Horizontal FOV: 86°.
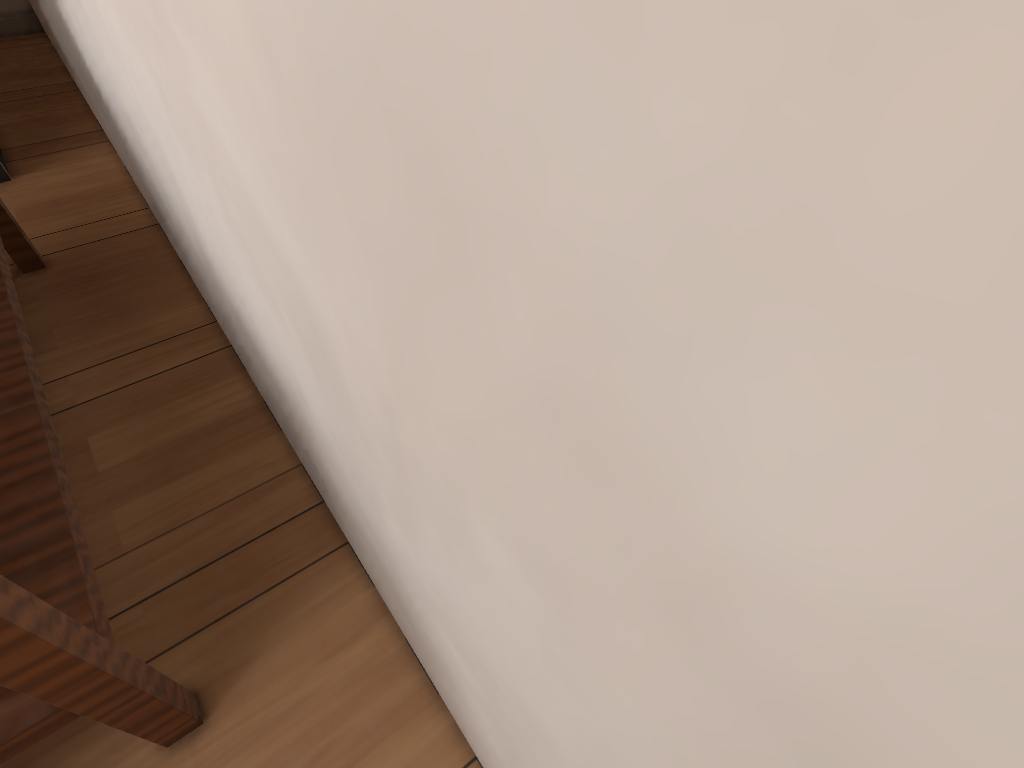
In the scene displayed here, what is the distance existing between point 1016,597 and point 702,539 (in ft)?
0.25

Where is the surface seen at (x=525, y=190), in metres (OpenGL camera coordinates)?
(0.004, 0.058, -0.162)

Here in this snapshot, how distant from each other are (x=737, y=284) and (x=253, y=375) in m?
1.64

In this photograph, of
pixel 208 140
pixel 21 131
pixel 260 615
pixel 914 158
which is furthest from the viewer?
pixel 21 131

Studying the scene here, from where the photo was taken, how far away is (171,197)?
1.19 m

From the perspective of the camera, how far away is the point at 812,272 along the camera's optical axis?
0.10 meters

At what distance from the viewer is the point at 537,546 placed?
0.937 feet

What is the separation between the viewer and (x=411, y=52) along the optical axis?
0.18 meters

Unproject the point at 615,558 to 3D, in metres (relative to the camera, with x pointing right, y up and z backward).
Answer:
(0.042, -0.070, -0.219)

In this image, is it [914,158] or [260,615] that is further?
[260,615]

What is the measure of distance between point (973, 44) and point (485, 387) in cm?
19.8

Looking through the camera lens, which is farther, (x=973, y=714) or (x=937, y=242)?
(x=973, y=714)

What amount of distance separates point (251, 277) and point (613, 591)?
66.0 cm

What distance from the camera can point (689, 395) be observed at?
0.14m

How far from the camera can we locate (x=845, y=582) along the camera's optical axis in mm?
128

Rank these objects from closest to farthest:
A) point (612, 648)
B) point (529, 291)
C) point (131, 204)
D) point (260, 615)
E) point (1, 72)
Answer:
point (529, 291) → point (612, 648) → point (260, 615) → point (131, 204) → point (1, 72)

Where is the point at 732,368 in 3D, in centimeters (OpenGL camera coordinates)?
(5.2, 0.4, -12.8)

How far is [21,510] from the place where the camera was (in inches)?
39.76

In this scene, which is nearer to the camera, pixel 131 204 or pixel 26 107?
pixel 131 204

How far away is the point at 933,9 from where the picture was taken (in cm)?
7.3

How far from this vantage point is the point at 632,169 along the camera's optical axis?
0.13 metres

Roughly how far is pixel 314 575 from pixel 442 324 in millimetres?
1230

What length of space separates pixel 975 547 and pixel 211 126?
0.60 meters
